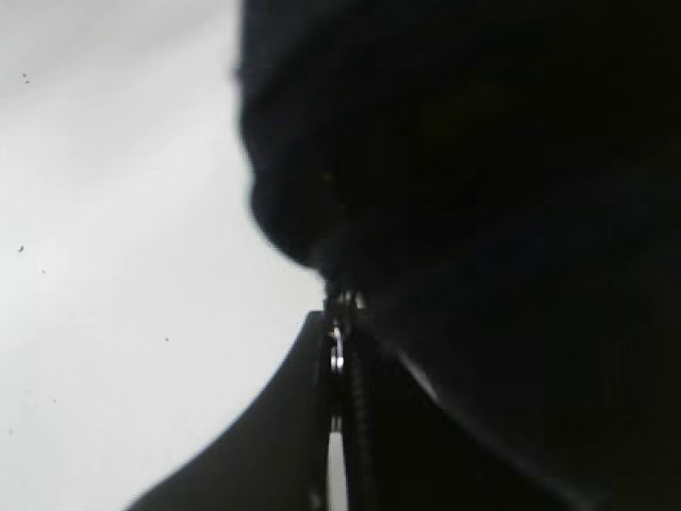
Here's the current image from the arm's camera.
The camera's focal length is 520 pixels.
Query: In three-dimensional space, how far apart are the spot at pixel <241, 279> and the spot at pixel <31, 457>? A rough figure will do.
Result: It comes to 83 millimetres.
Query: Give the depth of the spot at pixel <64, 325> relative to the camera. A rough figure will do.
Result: About 178 millimetres from the camera.
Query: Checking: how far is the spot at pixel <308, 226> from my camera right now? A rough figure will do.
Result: 175 millimetres from the camera.
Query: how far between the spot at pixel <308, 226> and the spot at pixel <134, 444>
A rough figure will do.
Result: That's roughly 85 millimetres.
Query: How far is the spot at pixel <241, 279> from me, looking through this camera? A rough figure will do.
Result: Estimated at 174 millimetres.
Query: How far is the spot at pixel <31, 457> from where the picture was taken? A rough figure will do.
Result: 162 millimetres from the camera.
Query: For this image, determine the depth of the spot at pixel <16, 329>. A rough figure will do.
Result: About 180 millimetres.
